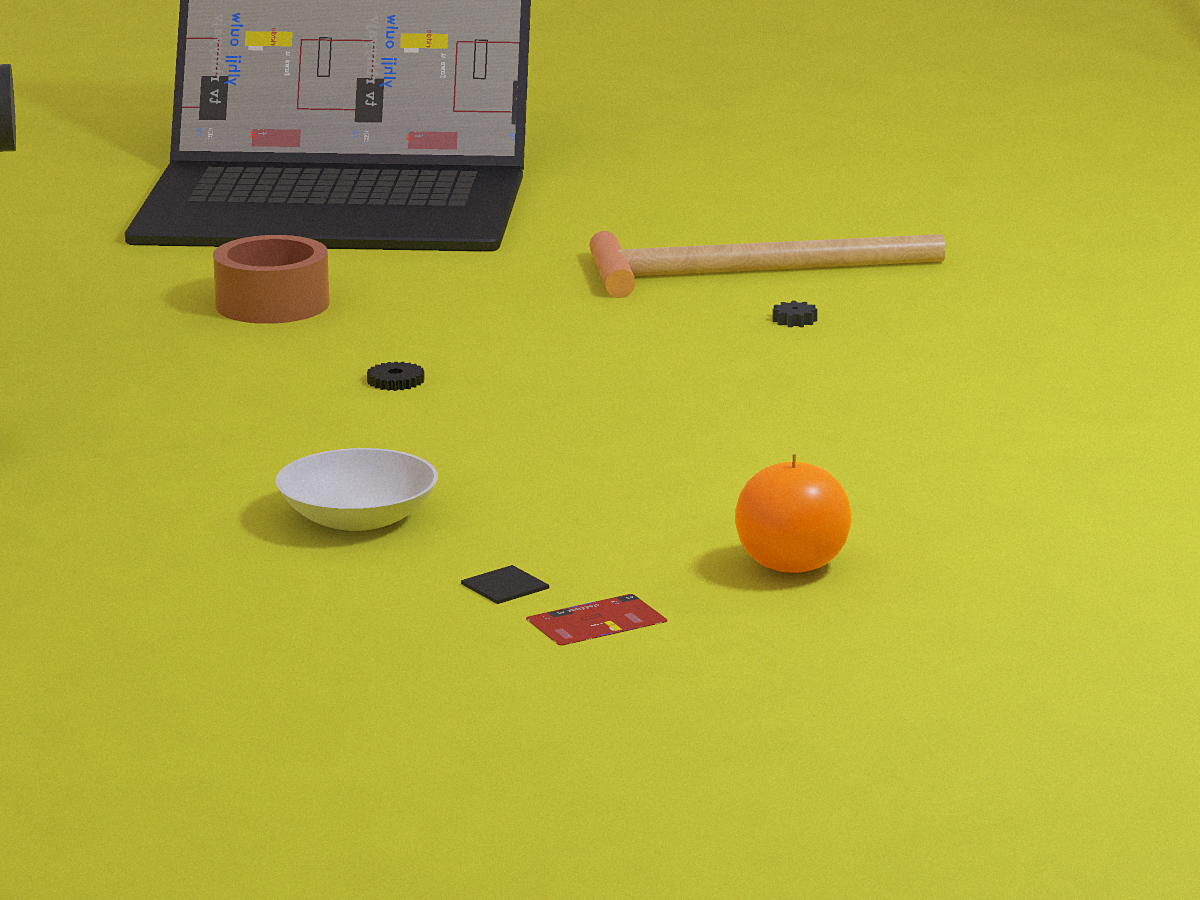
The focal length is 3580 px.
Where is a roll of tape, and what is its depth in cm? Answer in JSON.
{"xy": [271, 279], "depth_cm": 308.0}
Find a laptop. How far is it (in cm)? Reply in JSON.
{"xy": [344, 124], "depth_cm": 350.2}
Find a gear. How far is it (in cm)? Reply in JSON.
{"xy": [794, 314], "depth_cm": 307.5}
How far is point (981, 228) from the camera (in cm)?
332.8
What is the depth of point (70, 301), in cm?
315.2
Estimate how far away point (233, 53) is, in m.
3.525
